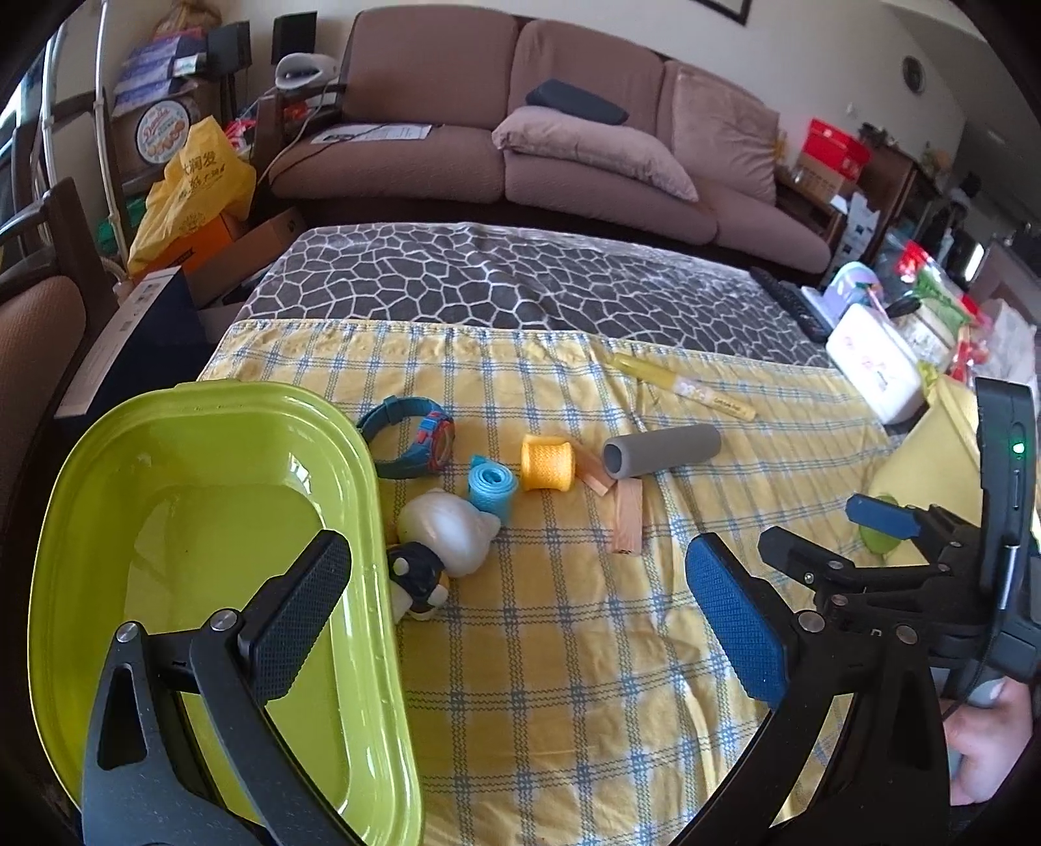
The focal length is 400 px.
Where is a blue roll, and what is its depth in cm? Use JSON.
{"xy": [493, 486], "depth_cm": 20.7}
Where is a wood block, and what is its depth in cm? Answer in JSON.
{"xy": [626, 541], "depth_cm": 22.5}
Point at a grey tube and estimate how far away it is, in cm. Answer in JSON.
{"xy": [641, 453], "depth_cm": 24.2}
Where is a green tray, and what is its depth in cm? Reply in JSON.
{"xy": [193, 494], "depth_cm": 18.9}
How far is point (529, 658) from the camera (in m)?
0.177
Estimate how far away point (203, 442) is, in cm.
18.9
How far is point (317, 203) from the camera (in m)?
0.818
